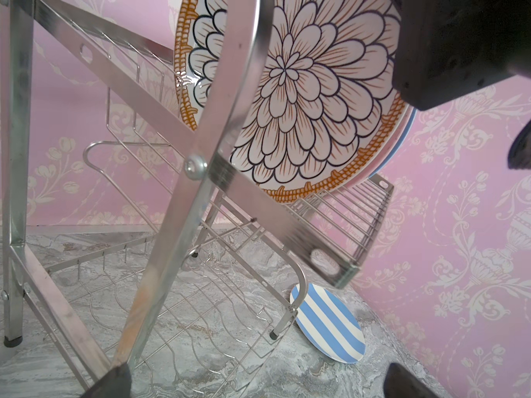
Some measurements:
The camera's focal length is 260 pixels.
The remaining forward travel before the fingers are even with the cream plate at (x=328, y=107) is 0.142 m.
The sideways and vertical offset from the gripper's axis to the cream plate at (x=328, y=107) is 0.051 m to the right and 0.076 m up.
